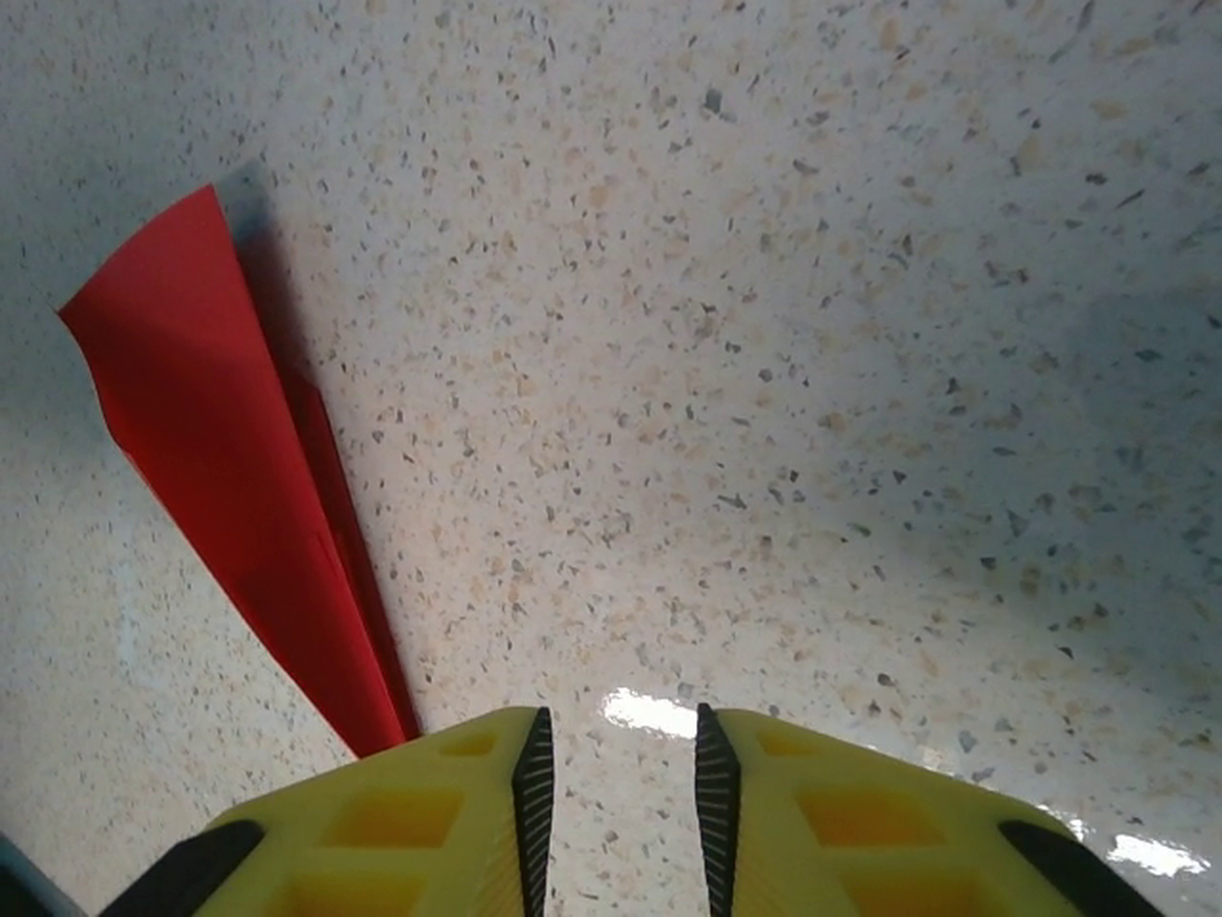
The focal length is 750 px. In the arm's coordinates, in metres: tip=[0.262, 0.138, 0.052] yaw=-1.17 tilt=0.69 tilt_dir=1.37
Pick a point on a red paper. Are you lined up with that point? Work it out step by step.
Red paper: pixel (243, 469)
Going straight down, the gripper lands at: (772, 644)
Gap right in the image ≈ -0.151 m
Gap up in the image ≈ 0.025 m
Image right, in the arm's axes = (cos(yaw), sin(yaw)) = (cos(-1.17), sin(-1.17)) = (0.390, -0.921)
Image up, in the arm's axes = (-sin(yaw), cos(yaw)) = (0.921, 0.390)
Move = gap right × image right + gap up × image up = -0.151 × (0.390, -0.921) + 0.025 × (0.921, 0.390) = (-0.036, 0.149) m
Goal = tip + move = (0.262, 0.138) + (-0.036, 0.149) = (0.226, 0.287) m
Length of the move = √((-0.036)² + 0.149²) = 0.153 m
Lined up (within 0.02 m)? 0.153 ≥ 0.02, so no
